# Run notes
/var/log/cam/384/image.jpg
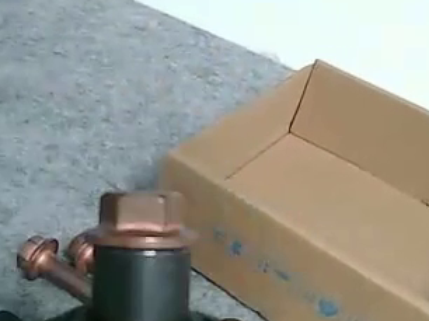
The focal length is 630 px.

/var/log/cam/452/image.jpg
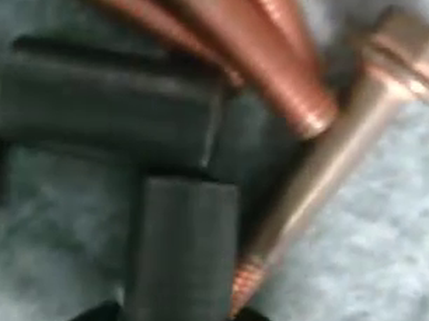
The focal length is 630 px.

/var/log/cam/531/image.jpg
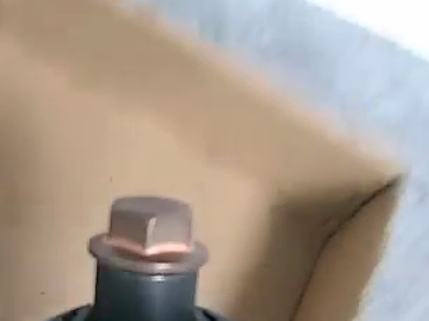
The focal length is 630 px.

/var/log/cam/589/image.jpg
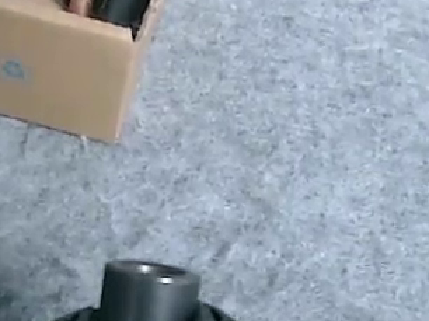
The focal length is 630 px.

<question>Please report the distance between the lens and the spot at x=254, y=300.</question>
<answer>206 mm.</answer>
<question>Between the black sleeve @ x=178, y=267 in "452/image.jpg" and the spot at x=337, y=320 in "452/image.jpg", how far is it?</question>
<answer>41 mm.</answer>
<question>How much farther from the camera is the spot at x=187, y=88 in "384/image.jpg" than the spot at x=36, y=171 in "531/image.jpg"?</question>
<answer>197 mm.</answer>
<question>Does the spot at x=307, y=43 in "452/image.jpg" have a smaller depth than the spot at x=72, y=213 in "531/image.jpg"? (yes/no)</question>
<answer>Yes.</answer>
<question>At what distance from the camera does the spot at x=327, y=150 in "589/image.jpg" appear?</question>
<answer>256 mm.</answer>
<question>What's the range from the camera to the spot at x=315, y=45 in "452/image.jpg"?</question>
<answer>105 mm.</answer>
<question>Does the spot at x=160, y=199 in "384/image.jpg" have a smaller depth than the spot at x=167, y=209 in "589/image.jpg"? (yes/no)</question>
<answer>Yes.</answer>
